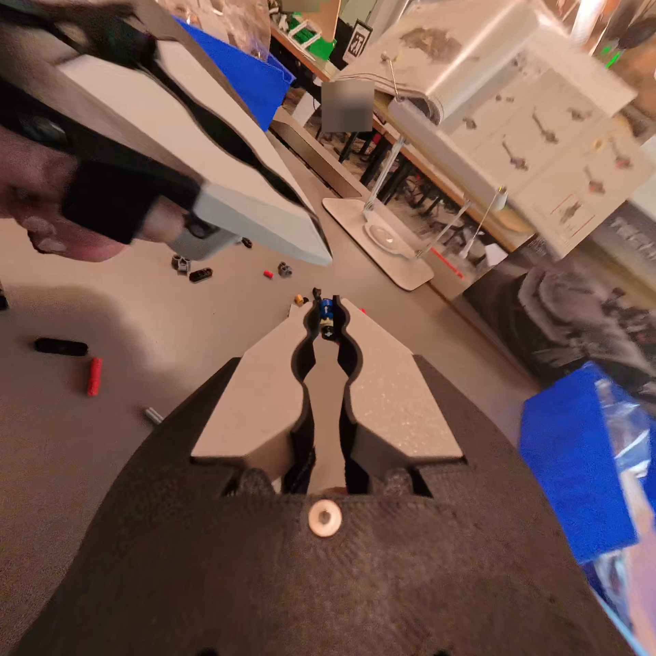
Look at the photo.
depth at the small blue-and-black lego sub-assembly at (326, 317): 138 millimeters
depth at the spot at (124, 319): 195 millimeters
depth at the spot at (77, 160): 87 millimeters
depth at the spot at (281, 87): 478 millimeters
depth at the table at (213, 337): 223 millimeters
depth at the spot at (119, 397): 166 millimeters
